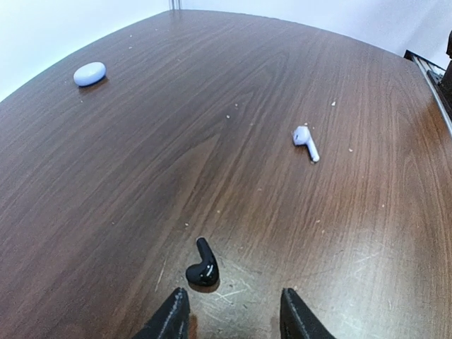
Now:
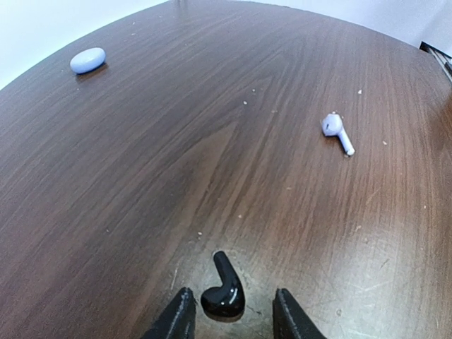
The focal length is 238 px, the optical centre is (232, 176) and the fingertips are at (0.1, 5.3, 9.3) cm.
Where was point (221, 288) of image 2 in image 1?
[200, 264]
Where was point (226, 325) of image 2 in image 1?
[206, 295]
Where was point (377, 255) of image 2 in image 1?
[333, 245]
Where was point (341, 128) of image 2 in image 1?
[309, 138]
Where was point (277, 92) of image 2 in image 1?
[256, 106]
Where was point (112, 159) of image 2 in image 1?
[116, 165]
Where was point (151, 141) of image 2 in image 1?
[148, 150]
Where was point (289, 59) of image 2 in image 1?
[271, 74]
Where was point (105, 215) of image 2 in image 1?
[111, 211]
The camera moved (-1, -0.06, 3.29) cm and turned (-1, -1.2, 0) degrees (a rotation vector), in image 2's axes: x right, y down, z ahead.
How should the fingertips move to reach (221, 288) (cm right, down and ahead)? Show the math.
In image 1: (200, 264)
Lens distortion: too large to triangulate
Depth ≈ 9.4 cm
Right of the camera ≈ -0.5 cm
Down from the camera ≈ 4.8 cm
Offset = (right, down, depth) - fingertips = (-0.5, 4.8, 9.4) - (0.1, 5.3, 9.3) = (-0.6, -0.5, 0.1) cm
Between the fingers? yes
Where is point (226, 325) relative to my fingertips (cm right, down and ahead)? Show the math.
In image 1: (206, 295)
Lens distortion: too large to triangulate
Depth ≈ 9.0 cm
Right of the camera ≈ -0.3 cm
Down from the camera ≈ 6.5 cm
Offset = (right, down, depth) - fingertips = (-0.3, 6.5, 9.0) - (0.1, 5.3, 9.3) = (-0.4, 1.2, -0.3) cm
Between the fingers? yes
